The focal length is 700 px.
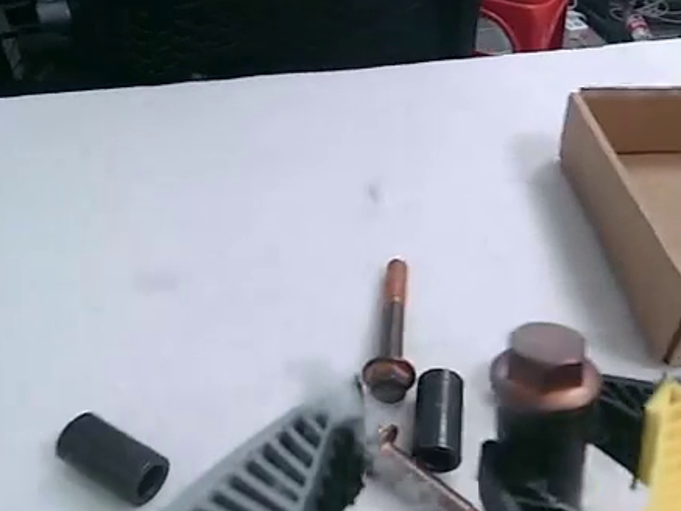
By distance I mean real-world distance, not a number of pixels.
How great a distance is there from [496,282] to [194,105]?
0.228 metres

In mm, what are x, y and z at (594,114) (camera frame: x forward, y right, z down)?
(387, 144, -80)

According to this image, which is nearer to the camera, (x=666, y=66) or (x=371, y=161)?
(x=371, y=161)

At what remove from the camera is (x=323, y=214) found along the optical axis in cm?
36.9

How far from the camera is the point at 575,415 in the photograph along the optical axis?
12.6cm

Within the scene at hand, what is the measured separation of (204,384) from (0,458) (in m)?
0.074

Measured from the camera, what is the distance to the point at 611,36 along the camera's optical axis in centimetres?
210.8

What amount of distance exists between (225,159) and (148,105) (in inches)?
3.02

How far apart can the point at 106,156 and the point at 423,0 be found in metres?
0.590

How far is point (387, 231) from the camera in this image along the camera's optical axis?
35.9 centimetres

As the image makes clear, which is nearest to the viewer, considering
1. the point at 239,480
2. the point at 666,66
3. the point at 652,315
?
the point at 239,480

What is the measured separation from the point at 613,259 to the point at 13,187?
0.309 metres

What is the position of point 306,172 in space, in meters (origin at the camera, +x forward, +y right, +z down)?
(0.397, -0.019, -0.047)

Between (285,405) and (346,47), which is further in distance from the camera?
(346,47)

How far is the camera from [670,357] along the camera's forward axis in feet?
0.943

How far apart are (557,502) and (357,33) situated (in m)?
0.803

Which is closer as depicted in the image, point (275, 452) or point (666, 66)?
point (275, 452)

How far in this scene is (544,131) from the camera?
1.418 feet

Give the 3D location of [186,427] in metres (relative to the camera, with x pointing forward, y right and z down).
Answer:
(0.274, -0.058, 0.065)

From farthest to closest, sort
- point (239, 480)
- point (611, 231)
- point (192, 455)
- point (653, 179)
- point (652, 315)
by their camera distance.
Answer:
1. point (653, 179)
2. point (611, 231)
3. point (652, 315)
4. point (192, 455)
5. point (239, 480)

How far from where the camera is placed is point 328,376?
29.1 centimetres

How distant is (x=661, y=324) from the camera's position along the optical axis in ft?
0.944

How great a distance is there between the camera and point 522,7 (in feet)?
4.858
